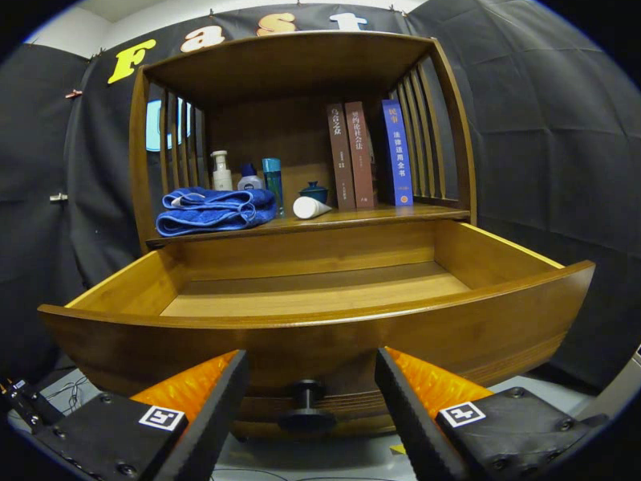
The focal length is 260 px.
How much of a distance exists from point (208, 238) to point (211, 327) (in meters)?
0.28

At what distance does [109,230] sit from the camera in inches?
38.07

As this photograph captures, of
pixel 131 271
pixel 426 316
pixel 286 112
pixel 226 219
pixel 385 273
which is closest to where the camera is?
pixel 426 316

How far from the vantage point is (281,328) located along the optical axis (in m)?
0.13

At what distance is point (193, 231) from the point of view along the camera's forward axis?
1.227 ft

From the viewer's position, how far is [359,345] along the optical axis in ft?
0.43

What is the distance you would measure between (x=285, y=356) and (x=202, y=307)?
300mm

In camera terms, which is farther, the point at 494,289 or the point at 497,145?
the point at 497,145

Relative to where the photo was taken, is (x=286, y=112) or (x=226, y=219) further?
(x=286, y=112)

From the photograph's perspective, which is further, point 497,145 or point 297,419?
point 497,145

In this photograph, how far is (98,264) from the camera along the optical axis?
3.143ft

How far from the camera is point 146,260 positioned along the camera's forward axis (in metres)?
0.34

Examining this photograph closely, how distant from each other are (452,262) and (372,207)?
0.21 metres

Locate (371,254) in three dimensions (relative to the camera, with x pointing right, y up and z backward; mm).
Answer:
(94, -30, -471)

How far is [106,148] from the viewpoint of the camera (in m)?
0.86

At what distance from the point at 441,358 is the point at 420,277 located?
0.30m

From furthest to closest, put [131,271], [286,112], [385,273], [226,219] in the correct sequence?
[286,112]
[385,273]
[226,219]
[131,271]

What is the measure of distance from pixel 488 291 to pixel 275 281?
37.6 centimetres

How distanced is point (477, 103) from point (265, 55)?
0.86 m

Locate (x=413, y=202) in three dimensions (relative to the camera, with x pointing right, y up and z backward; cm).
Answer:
(21.5, 10.1, -57.5)

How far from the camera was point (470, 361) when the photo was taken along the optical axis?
139 millimetres

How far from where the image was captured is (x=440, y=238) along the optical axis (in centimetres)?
44.6

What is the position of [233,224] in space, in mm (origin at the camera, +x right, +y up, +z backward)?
(-130, 28, -375)
